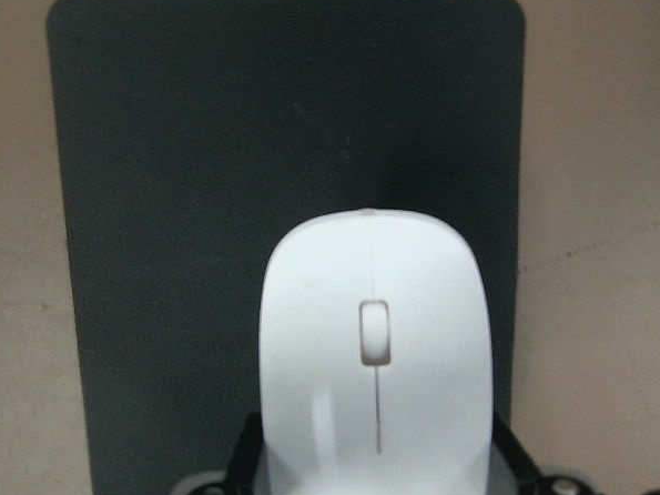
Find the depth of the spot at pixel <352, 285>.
~0.129 m

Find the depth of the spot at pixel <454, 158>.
~0.181 m

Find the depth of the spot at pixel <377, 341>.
~0.131 m

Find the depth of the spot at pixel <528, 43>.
~0.177 m

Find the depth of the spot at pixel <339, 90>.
~0.177 m

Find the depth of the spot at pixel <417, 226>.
~0.130 m

